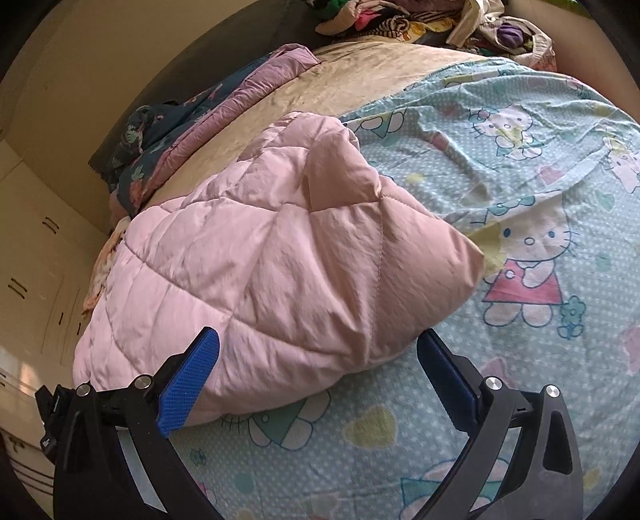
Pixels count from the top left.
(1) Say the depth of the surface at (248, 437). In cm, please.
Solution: 15.5 cm or so.
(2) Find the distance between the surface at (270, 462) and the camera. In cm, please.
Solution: About 13.6 cm.
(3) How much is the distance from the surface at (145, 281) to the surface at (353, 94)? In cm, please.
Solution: The distance is about 48.6 cm.
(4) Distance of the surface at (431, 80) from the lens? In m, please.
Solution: 0.303 m, roughly.
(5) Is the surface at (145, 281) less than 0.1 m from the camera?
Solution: No.
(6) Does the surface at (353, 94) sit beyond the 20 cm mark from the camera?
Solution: Yes.
